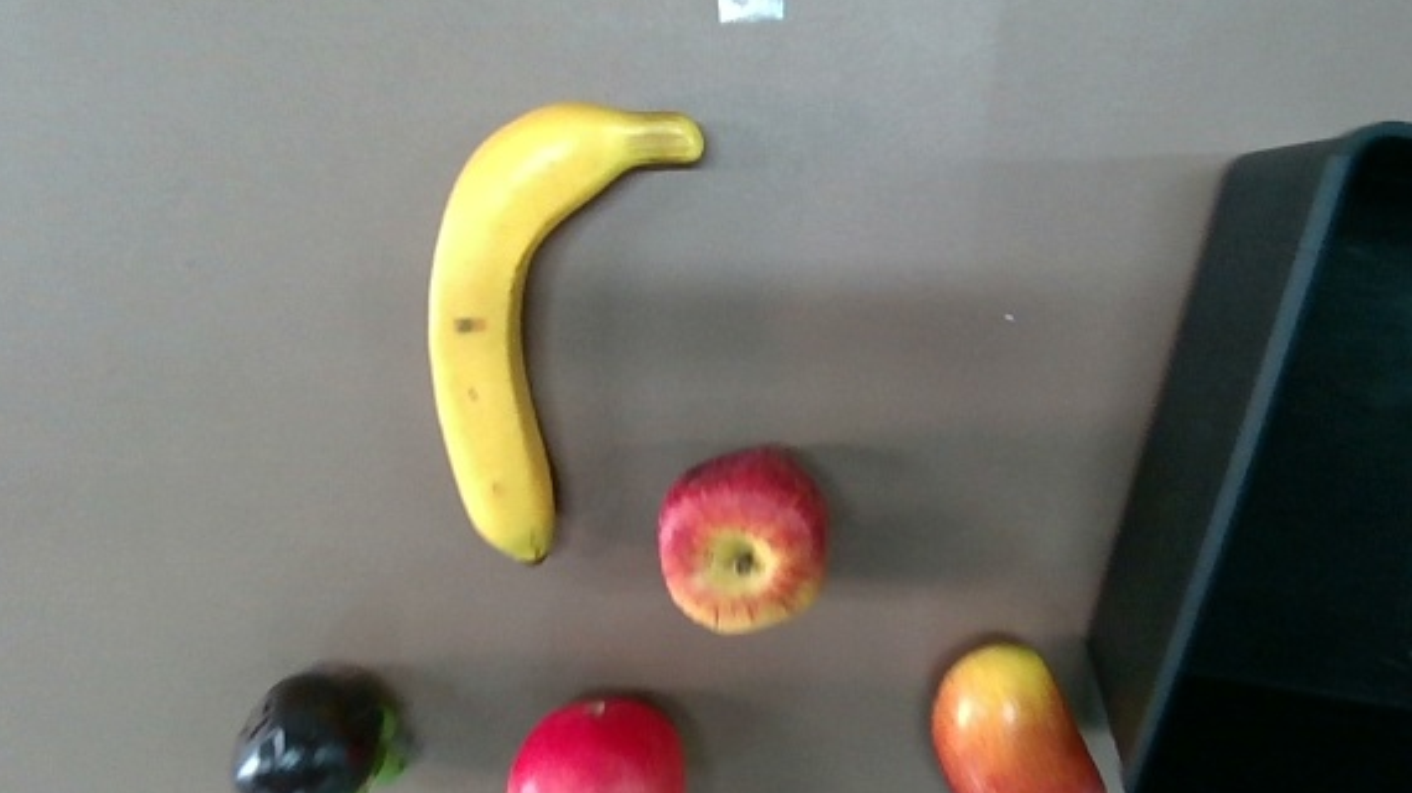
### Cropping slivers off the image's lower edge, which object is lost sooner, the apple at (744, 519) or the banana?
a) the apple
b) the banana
a)

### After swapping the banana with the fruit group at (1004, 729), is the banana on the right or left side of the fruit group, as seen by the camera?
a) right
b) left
a)

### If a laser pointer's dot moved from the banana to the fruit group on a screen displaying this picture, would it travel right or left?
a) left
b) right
b)

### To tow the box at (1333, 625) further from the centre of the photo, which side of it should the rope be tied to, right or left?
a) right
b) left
a)

